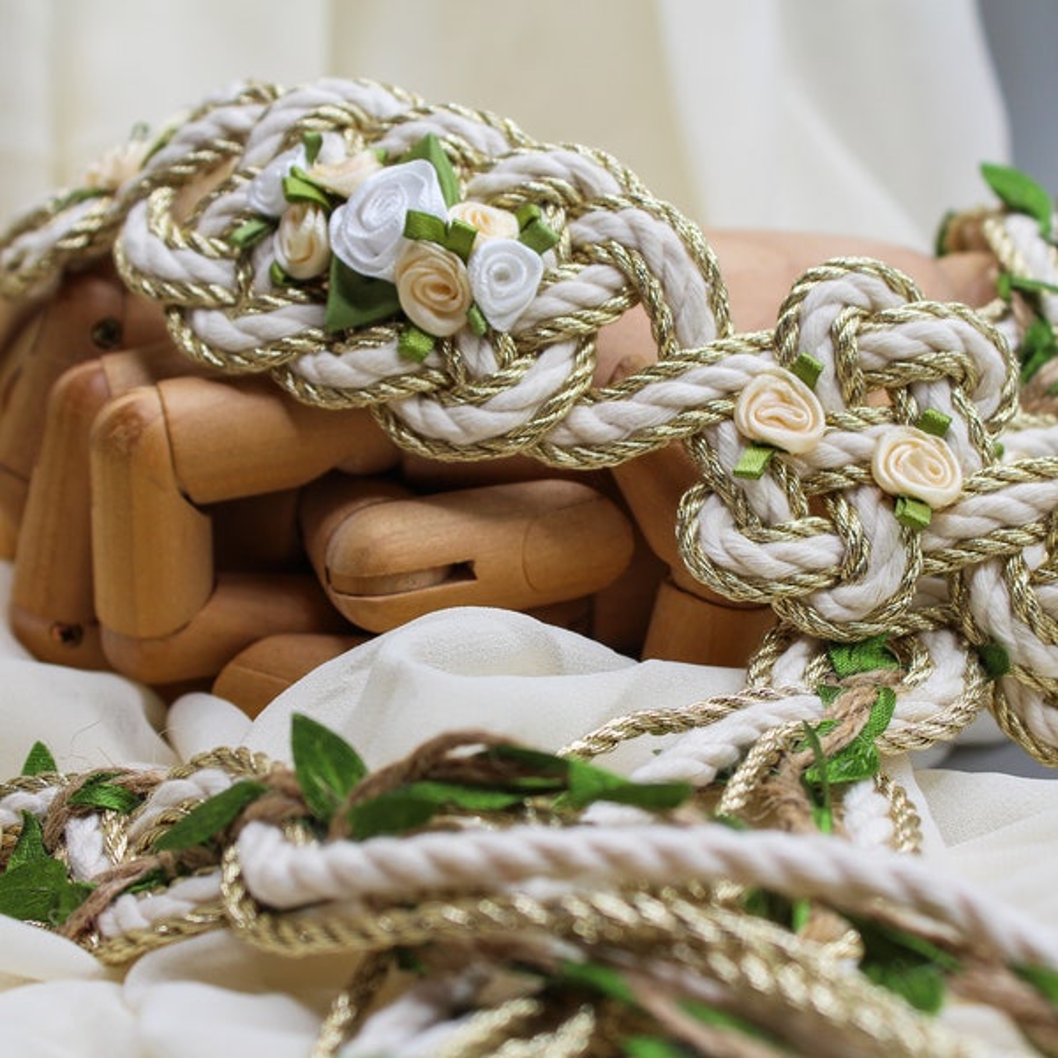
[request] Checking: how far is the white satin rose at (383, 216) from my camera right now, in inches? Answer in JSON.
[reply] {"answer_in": 13.6}
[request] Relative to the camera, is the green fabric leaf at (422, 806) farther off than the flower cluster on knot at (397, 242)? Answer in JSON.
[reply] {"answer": false}
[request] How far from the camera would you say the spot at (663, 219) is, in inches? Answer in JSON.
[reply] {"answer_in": 13.7}
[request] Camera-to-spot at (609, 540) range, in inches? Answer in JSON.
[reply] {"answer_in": 14.3}
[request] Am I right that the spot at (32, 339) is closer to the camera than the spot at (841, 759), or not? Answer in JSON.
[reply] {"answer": false}
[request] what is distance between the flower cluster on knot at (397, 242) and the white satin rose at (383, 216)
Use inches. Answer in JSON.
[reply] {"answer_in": 0.2}
